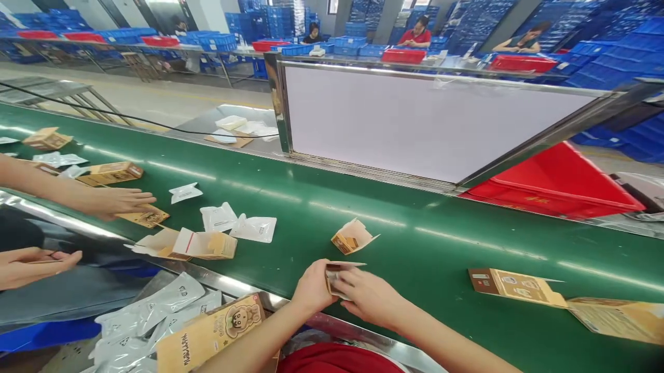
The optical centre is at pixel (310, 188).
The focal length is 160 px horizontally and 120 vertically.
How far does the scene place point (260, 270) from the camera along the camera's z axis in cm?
48.1

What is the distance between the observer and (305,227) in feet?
1.856

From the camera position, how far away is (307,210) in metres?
0.616

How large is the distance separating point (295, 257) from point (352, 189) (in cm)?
51.1

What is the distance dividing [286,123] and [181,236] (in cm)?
58.9

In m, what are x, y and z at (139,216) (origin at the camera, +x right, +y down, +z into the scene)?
(-0.532, 0.114, 0.512)

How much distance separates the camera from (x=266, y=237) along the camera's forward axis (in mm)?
534

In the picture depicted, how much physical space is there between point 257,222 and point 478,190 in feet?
2.936

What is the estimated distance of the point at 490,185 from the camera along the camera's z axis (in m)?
0.636

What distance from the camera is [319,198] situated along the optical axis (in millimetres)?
961

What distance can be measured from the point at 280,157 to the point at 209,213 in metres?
0.474

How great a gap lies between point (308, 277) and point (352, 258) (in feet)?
0.709

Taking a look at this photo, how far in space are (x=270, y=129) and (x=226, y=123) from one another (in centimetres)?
30.2

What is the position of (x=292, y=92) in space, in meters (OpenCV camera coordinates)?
(-0.060, -0.474, 0.604)

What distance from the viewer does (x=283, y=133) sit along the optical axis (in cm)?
69.2

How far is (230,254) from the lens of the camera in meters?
0.471

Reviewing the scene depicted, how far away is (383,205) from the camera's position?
0.914 metres

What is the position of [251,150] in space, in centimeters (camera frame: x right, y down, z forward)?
(-31.0, -27.6, 89.2)
